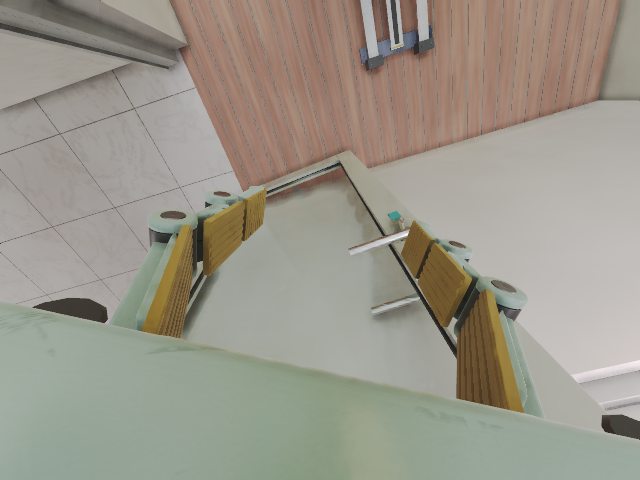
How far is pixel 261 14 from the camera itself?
105.3 centimetres

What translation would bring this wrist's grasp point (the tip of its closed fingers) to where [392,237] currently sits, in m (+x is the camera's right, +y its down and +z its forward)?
(0.108, 0.005, 0.217)

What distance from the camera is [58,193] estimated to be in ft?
4.444

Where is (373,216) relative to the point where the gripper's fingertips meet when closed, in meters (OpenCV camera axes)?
(0.128, -0.052, 0.456)

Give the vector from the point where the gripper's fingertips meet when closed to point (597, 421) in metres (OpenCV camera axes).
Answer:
(0.214, 0.157, 0.005)

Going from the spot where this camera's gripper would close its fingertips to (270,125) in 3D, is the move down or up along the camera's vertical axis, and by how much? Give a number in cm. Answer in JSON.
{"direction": "up", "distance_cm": 56.6}

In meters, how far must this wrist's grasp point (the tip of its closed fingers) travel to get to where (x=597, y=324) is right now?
0.480

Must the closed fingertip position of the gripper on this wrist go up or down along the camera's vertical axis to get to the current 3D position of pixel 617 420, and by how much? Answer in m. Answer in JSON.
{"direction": "down", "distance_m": 0.037}

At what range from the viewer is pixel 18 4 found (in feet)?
1.591

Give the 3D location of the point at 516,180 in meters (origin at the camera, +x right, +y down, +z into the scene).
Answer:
(0.653, -0.198, 0.833)

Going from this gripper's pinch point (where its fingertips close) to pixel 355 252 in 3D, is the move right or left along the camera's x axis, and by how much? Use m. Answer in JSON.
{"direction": "right", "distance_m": 0.048}

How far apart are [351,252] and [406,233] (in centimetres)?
9.6

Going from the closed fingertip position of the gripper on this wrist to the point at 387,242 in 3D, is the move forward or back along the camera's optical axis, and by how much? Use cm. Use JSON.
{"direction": "forward", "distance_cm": 21.9}

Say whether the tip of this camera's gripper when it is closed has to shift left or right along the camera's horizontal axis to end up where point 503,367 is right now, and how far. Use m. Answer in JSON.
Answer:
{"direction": "right", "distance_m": 0.041}

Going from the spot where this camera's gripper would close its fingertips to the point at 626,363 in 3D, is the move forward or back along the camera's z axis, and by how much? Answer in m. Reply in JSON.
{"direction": "forward", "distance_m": 0.139}

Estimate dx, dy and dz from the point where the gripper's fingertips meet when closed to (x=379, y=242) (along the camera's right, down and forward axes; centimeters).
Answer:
(8.7, 1.3, 22.0)

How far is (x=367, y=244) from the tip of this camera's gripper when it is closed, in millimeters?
234

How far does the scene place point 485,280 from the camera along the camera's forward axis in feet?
0.403
